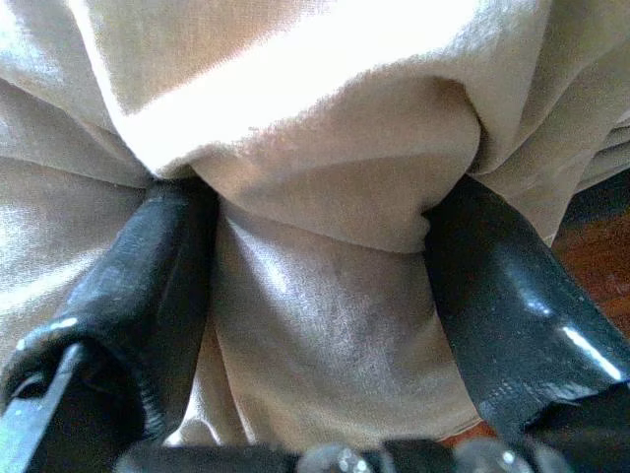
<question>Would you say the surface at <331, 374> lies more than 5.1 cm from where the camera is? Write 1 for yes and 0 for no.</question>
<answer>1</answer>
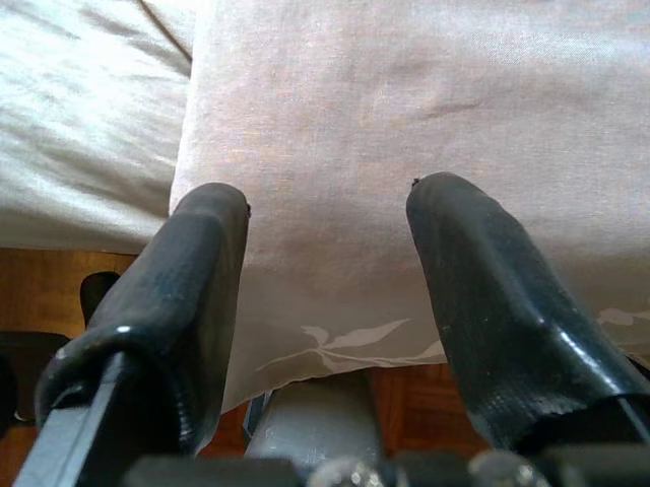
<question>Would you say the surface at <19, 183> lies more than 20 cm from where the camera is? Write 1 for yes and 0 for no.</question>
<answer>1</answer>
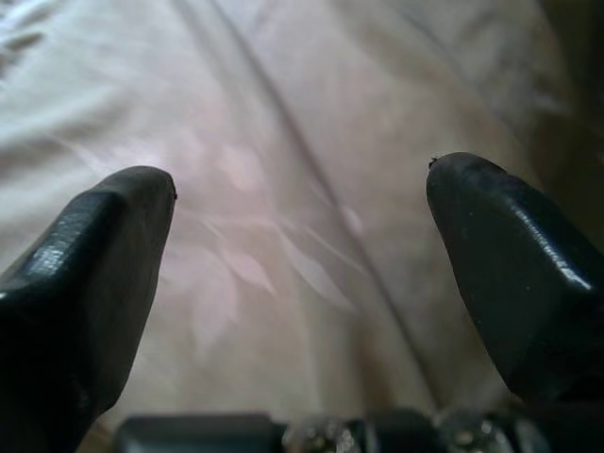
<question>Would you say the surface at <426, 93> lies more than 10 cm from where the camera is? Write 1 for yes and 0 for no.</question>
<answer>1</answer>
